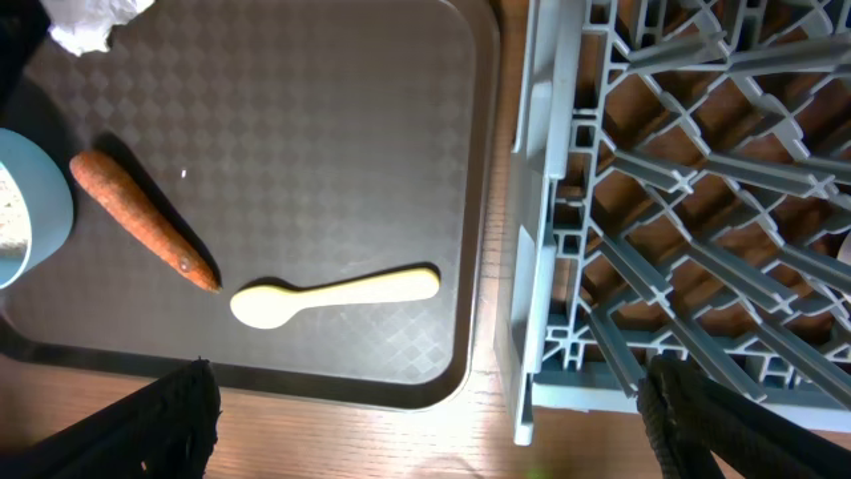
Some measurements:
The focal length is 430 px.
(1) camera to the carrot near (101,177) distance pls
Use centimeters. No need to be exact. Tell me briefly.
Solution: 28 centimeters, roughly.
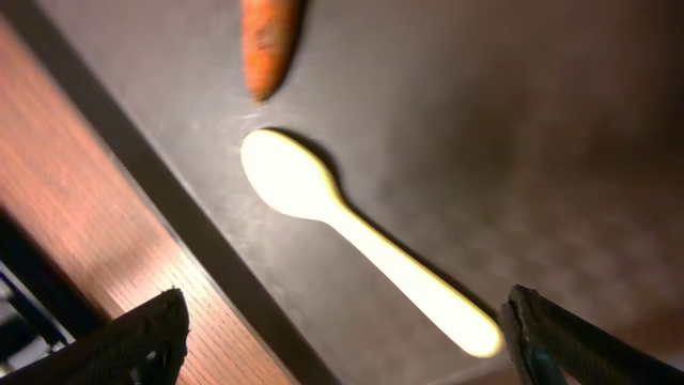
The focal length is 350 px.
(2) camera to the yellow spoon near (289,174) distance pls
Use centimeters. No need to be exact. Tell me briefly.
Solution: 17 centimeters, roughly.
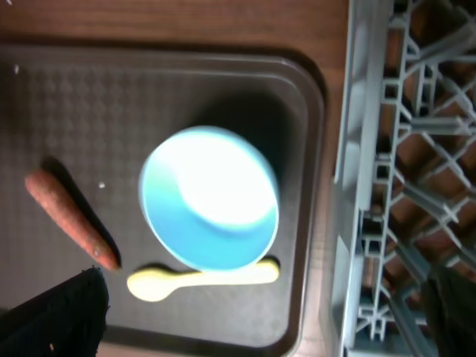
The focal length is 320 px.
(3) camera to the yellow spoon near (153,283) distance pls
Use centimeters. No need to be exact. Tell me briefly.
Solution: 33 centimeters, roughly.
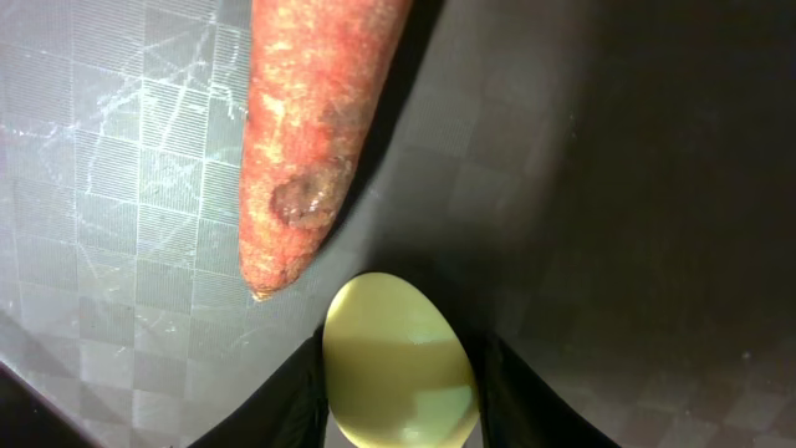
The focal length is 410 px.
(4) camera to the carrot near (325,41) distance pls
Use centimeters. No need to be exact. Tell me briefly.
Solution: 5 centimeters, roughly.
